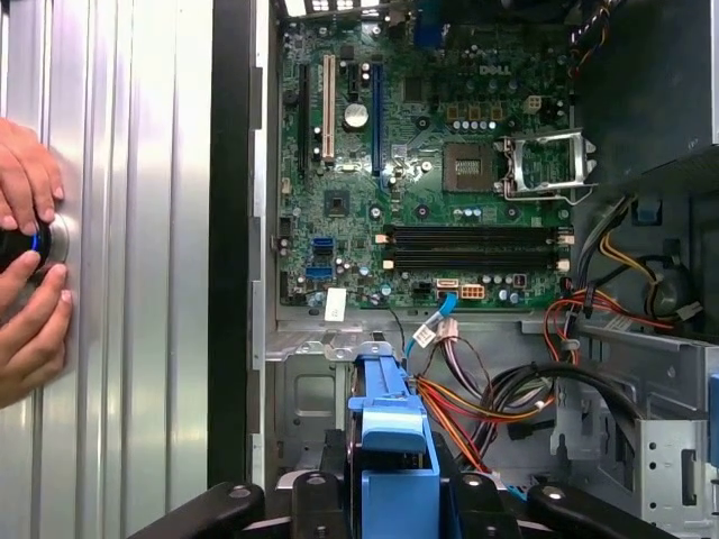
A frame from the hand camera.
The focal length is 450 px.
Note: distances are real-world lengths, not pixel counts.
The distance of pixel column 162, row 236 from pixel column 433, row 448 is about 34 centimetres.
The distance of the disk @ column 393, row 439 from pixel column 194, row 36 is about 41 centimetres.
The distance of pixel column 461, row 378 from pixel column 30, row 136 is about 42 centimetres.
The distance of pixel column 440, row 180 from pixel column 288, row 250 is about 14 centimetres.
From the lens, pixel column 30, row 136 is about 38 centimetres away.
The range offset of pixel column 461, row 378 beyond pixel column 433, row 448 is 22 centimetres.
The picture puts the disk @ column 393, row 439 at a depth of 12 centimetres.
